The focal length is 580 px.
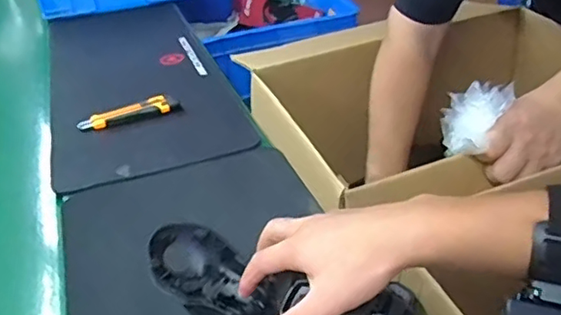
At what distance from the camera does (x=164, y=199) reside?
708mm

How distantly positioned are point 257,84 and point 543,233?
58.7 centimetres

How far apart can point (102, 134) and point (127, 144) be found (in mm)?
58

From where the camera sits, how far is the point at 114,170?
811mm

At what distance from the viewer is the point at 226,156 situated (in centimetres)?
81.5

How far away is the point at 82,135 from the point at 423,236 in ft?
2.212

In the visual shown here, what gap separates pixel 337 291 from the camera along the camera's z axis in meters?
0.398

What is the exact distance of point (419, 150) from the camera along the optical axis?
1.108 m

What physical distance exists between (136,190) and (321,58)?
378 millimetres

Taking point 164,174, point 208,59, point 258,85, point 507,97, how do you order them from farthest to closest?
point 208,59, point 258,85, point 164,174, point 507,97

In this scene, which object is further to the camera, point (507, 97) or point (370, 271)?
point (507, 97)

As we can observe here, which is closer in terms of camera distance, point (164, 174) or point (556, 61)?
point (164, 174)

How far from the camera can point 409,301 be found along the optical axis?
51.3 centimetres

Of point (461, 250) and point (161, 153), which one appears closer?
point (461, 250)

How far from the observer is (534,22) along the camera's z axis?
0.990 metres

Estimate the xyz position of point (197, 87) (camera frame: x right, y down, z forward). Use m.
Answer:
(-0.149, -0.126, 1.036)

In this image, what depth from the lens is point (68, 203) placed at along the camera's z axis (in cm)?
76.4

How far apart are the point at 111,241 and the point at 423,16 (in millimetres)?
555

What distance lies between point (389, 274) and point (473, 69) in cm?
74.6

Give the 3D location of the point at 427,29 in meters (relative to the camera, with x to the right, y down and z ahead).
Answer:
(0.215, -0.187, 0.846)

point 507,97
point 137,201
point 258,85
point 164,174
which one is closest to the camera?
point 507,97

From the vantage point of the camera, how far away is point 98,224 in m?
0.698

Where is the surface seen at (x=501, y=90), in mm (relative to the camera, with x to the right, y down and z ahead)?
(250, -76, 656)
